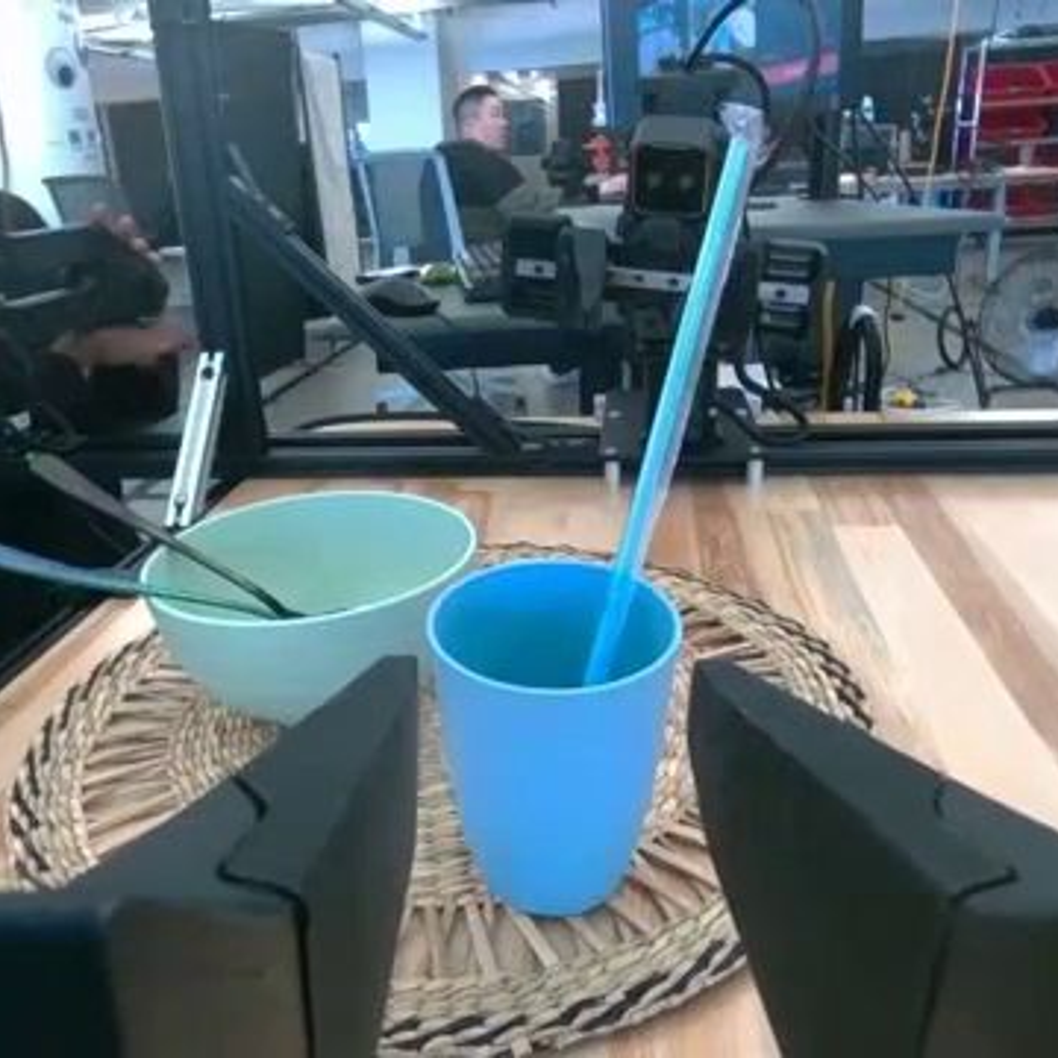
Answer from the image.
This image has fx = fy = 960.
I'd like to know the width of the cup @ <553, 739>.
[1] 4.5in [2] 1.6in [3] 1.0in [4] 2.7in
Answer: 4
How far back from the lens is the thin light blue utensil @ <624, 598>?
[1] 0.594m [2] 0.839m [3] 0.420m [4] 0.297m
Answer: 4
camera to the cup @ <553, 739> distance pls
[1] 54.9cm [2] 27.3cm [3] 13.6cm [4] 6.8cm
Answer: 2
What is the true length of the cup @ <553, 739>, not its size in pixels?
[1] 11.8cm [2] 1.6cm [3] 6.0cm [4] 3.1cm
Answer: 1
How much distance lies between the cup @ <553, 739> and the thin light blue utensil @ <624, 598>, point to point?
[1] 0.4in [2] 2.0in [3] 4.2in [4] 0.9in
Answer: 2
